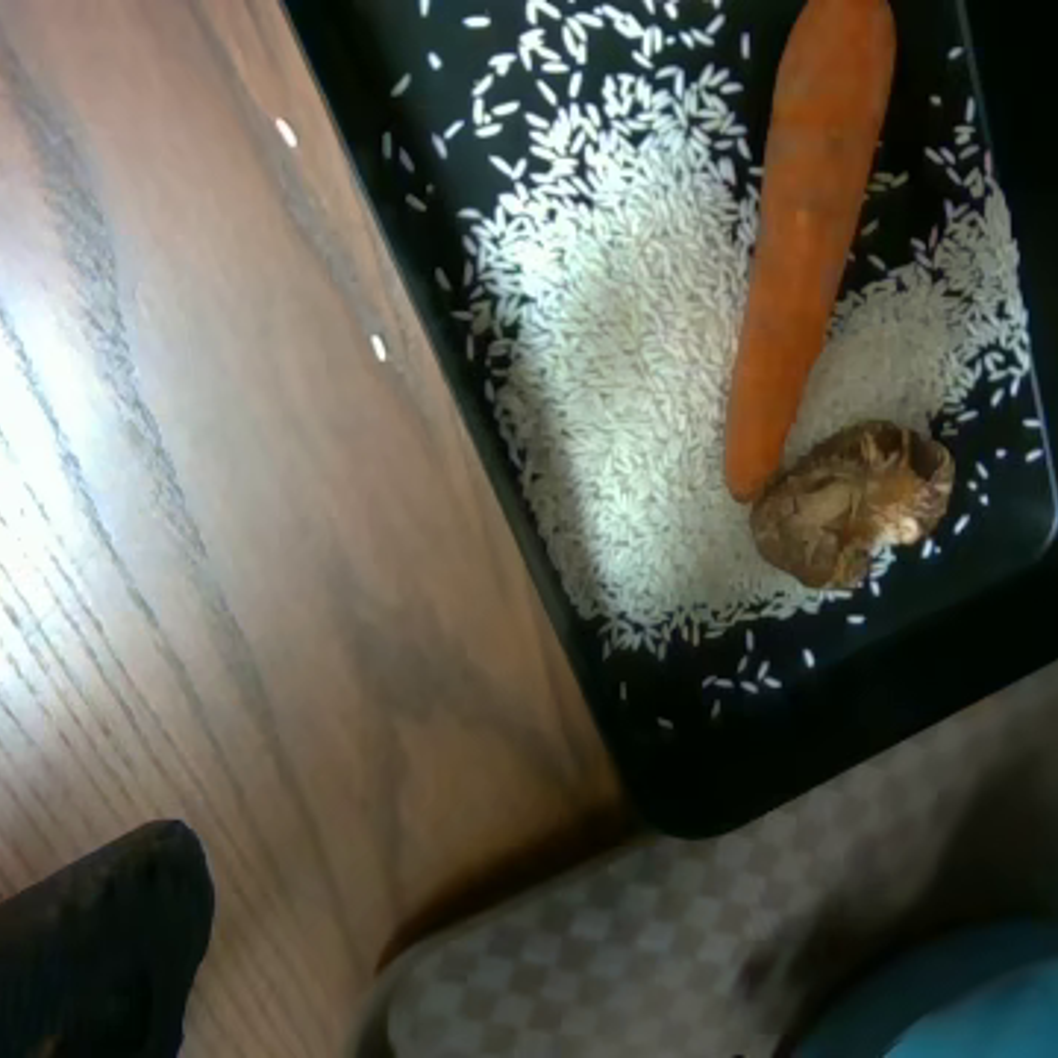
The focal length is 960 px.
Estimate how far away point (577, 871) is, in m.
0.311
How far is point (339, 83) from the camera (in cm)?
22.2
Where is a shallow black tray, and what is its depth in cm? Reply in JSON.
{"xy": [985, 606], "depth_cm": 32.7}
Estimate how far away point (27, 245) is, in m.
0.217
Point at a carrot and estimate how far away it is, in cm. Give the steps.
Location: (841, 45)
Edges: (759, 240), (846, 257)
Span in pixels = √((846 − 759)² + (257 − 240)²) = 89 px
Physical span ≈ 2.3 cm
Depth = focal length × physical span ÷ span in pixels = 960 × 2.3 ÷ 89 = 24.8 cm
